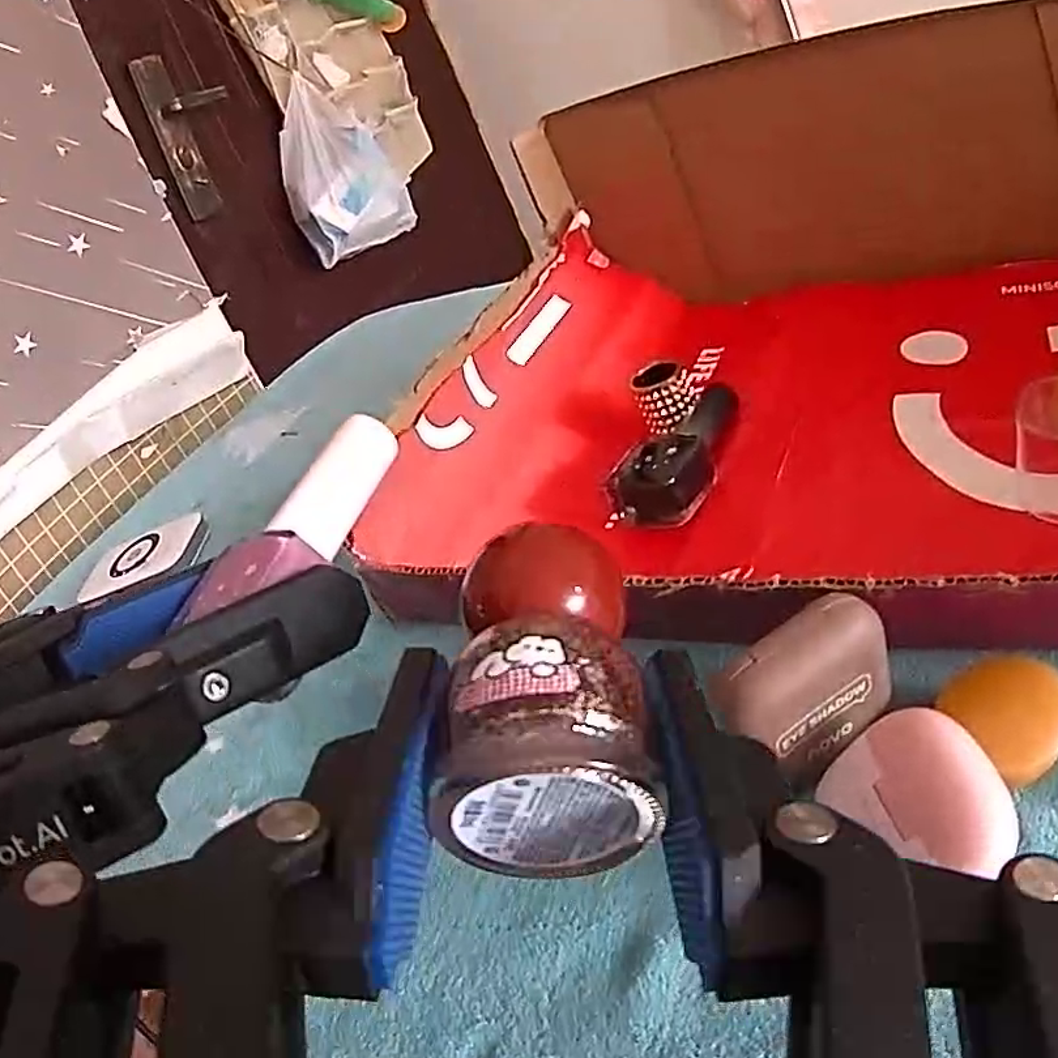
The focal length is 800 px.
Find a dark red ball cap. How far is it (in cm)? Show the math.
Location: (544, 589)
Endpoints: (465, 575), (622, 583)
Size in pixels = √((622 - 465)² + (583 - 575)²) = 157 px
True size ≈ 2.5 cm
Distance = focal length × true size / size in pixels = 800 × 2.5 / 157 = 12.7 cm
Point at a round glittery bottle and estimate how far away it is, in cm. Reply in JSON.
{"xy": [547, 733], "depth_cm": 9.1}
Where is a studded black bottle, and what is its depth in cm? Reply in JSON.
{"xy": [668, 393], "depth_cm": 33.9}
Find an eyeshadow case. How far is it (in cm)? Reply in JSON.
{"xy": [809, 687], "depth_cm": 17.6}
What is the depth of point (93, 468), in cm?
82.8
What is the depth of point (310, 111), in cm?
112.8
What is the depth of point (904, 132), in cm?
34.6
